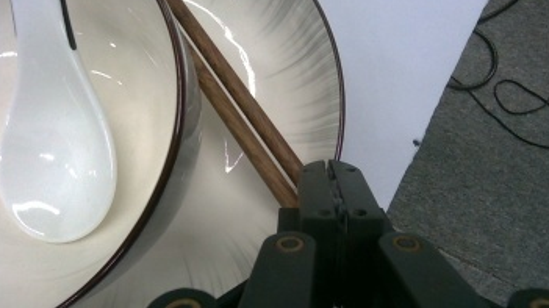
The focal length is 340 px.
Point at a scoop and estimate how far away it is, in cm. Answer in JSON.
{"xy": [57, 158], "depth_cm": 11.9}
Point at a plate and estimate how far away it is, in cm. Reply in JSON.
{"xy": [296, 77], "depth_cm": 14.4}
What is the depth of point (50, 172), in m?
0.121
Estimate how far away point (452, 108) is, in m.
0.865
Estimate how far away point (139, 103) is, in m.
0.128
